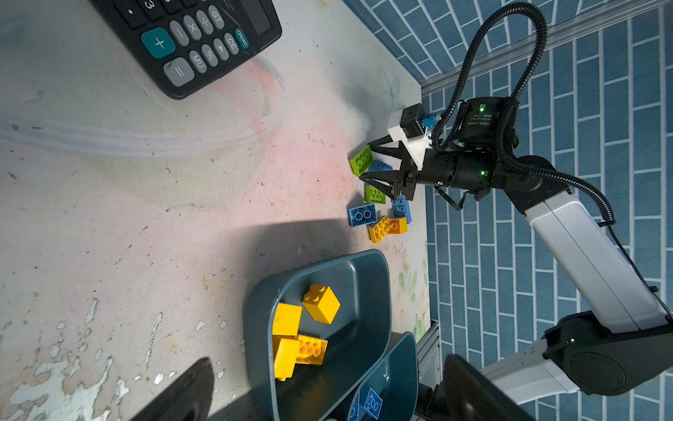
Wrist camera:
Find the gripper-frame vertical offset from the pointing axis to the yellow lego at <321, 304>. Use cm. 13.9 down
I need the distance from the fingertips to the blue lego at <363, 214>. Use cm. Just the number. 34.2
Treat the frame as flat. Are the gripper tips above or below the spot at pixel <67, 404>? above
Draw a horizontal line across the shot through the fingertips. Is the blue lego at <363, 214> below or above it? above
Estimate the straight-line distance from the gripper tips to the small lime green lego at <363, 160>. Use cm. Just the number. 38.5
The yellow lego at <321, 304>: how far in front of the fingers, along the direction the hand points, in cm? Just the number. 17.9
